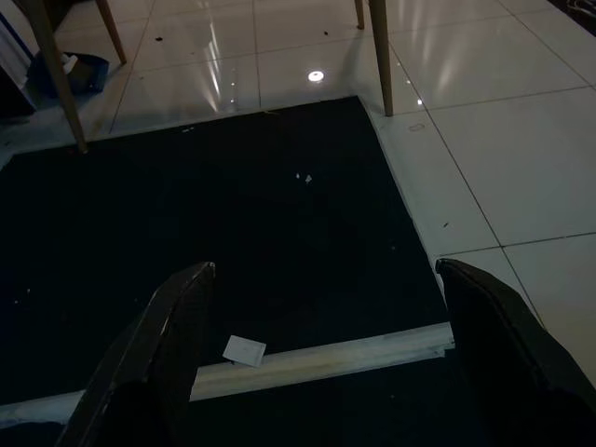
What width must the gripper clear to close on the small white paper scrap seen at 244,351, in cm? 5.2 centimetres
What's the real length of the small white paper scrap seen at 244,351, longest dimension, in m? 0.086 metres
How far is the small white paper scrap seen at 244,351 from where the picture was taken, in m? 0.839 metres
